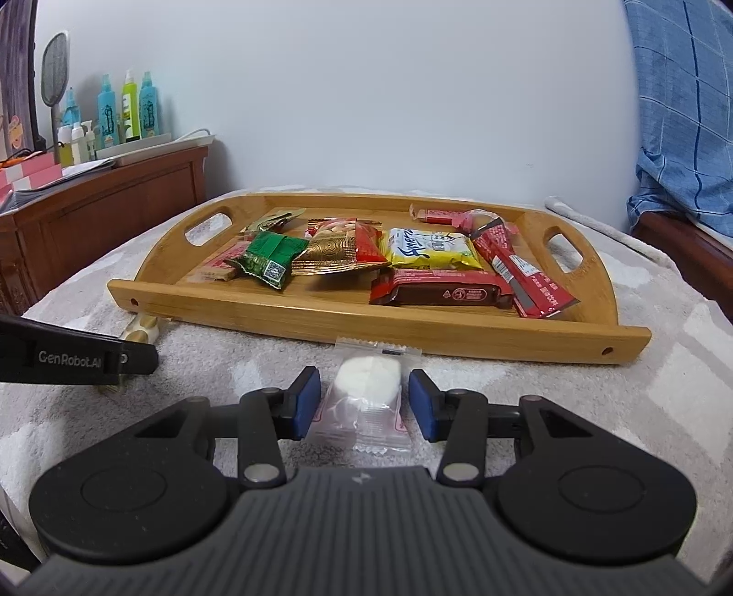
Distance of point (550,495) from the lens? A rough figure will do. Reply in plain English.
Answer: It's roughly 5 cm from the lens.
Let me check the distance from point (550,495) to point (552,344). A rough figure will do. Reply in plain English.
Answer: approx 14 cm
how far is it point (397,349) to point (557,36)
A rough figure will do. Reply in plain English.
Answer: Approximately 71 cm.
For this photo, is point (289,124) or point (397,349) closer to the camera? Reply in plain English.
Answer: Point (397,349) is the nearer one.
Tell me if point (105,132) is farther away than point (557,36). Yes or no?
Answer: Yes.
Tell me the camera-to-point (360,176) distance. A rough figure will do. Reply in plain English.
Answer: Looks like 69 cm.
